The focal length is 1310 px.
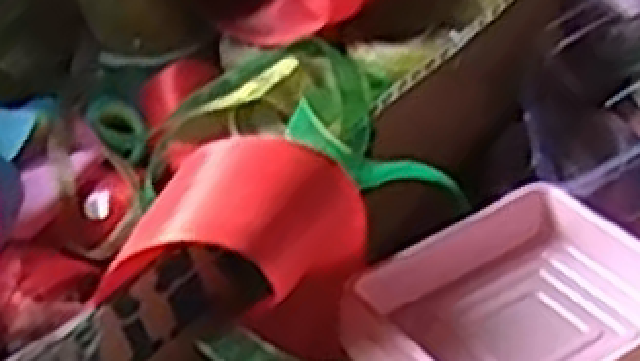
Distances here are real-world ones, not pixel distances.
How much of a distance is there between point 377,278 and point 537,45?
12.4 centimetres

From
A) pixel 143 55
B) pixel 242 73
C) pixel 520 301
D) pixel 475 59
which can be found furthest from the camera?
pixel 143 55

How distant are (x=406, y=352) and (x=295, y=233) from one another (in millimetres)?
49

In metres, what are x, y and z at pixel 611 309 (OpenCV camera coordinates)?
(0.093, 0.041, 0.410)

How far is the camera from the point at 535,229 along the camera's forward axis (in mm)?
442

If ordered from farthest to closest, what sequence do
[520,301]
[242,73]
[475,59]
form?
1. [242,73]
2. [475,59]
3. [520,301]

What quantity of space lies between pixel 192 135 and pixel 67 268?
2.67 inches

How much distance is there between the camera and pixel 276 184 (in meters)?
0.383

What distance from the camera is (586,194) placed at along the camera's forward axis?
1.414 ft

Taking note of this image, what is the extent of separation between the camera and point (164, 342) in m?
0.428

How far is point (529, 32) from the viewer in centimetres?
48.4

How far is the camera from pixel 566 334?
40.6 centimetres

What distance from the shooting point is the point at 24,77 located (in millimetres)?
582

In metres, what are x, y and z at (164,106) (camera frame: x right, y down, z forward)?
(-0.062, -0.030, 0.538)

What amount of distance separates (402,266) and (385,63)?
10.5cm

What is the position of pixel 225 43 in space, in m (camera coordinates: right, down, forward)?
(-0.038, -0.055, 0.535)

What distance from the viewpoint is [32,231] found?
1.566ft

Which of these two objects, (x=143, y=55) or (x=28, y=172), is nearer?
(x=28, y=172)

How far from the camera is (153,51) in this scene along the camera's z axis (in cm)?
59.2

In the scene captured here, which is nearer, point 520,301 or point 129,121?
point 520,301

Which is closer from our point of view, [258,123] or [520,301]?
[520,301]

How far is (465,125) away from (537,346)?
0.359ft

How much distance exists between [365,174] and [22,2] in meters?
0.244
